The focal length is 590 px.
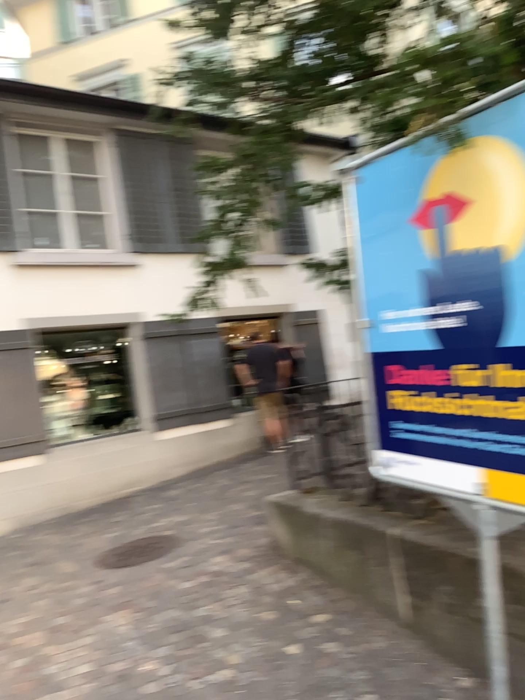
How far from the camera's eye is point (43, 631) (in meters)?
3.63

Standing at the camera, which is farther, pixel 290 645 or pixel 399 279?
pixel 290 645

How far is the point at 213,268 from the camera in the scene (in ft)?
10.9

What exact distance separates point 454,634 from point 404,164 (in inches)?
87.3

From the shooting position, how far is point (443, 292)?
78.1 inches

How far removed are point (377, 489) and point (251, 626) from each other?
1134mm

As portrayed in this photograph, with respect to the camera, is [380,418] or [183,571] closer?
[380,418]

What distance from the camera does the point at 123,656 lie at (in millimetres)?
3211

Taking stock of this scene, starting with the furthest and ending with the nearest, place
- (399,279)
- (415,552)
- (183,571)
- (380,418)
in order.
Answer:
(183,571), (415,552), (380,418), (399,279)

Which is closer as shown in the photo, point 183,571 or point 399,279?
point 399,279

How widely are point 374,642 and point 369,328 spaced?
176 cm

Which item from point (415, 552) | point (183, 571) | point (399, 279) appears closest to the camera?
point (399, 279)

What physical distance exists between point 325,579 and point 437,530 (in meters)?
1.11

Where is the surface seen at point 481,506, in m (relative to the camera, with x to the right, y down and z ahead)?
(0.71, 0.52, 1.92)

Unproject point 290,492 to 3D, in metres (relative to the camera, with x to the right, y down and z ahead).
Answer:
(0.21, 1.15, 4.67)

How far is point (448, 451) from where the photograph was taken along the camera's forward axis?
2037 mm

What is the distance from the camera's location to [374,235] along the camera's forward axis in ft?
7.36

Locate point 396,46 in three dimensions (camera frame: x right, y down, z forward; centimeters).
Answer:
(78, -176, 342)

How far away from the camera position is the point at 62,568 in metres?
4.73

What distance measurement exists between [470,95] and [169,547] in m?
4.12

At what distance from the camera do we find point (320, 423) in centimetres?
418

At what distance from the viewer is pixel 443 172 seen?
1.94 metres

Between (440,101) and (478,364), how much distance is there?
32.0 inches
